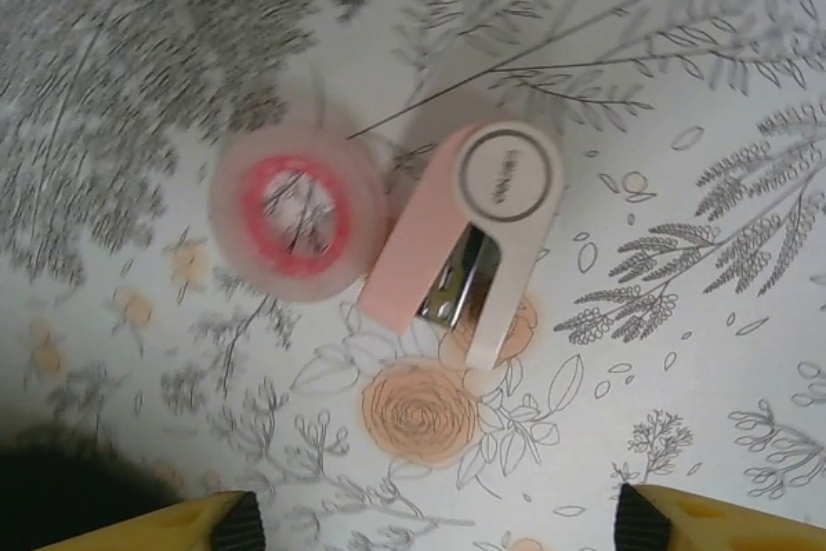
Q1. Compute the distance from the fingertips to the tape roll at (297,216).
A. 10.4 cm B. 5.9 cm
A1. A

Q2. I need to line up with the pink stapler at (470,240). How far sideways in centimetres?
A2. right: 0.9 cm

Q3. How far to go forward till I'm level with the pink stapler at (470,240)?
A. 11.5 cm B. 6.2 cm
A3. B

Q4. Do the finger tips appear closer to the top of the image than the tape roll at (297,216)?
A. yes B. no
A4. B

